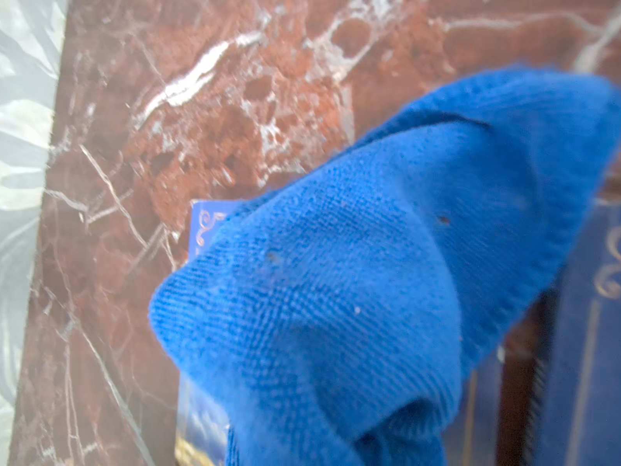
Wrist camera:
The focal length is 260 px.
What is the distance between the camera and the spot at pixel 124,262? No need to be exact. Approximately 211 millimeters
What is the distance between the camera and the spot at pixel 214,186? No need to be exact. Approximately 158 millimeters
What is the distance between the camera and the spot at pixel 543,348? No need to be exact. Approximately 72 millimeters
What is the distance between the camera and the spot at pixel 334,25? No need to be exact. Approximately 120 millimeters
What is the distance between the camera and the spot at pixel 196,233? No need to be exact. Approximately 149 millimeters
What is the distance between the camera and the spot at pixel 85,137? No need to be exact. Approximately 263 millimeters
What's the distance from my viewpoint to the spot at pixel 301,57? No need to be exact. Approximately 129 millimeters
